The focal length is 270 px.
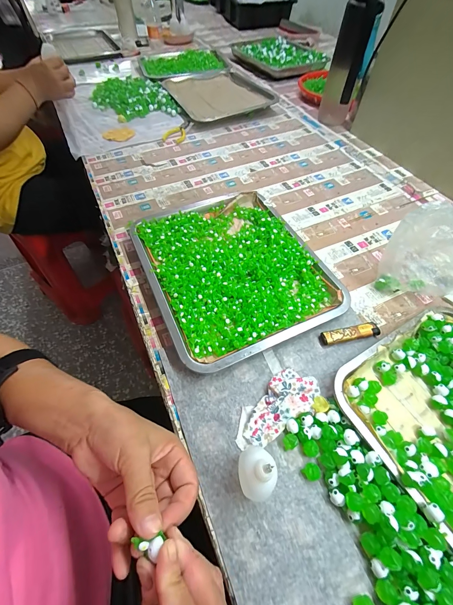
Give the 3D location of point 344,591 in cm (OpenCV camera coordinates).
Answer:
(10.4, 25.3, 23.5)

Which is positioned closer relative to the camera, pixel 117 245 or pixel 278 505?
pixel 278 505

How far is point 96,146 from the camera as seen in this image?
27.06 inches

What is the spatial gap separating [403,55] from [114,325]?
3.924 ft

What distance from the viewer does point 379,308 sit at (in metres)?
0.40

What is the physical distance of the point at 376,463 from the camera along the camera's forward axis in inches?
10.53

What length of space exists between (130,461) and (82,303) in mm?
1110

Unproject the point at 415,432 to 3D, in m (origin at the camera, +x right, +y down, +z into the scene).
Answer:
(0.215, 0.148, 0.305)

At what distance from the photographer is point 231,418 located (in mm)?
309

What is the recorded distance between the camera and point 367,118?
0.70 meters

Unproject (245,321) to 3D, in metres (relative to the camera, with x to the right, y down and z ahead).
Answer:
(0.025, 0.026, 0.364)

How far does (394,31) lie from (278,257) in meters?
0.54

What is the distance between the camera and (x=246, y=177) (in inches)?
23.56

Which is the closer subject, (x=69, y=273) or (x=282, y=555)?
(x=282, y=555)

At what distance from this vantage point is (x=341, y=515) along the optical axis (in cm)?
26.4

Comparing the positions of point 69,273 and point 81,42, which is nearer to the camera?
point 69,273

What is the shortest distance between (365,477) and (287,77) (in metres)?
1.16

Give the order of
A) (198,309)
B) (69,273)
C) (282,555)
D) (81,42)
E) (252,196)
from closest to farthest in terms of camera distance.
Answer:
(282,555) → (198,309) → (252,196) → (69,273) → (81,42)

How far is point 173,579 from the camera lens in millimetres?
169

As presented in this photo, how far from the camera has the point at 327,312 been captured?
0.38m

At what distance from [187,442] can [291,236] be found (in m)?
0.34

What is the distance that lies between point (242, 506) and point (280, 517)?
0.04 m

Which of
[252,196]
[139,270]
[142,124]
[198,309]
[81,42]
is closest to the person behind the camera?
[198,309]
